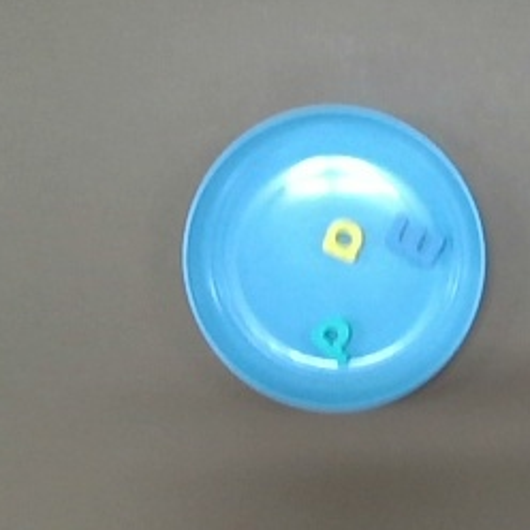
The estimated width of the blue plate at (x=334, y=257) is 19.4 centimeters.
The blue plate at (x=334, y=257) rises 2.2 centimeters from the table.
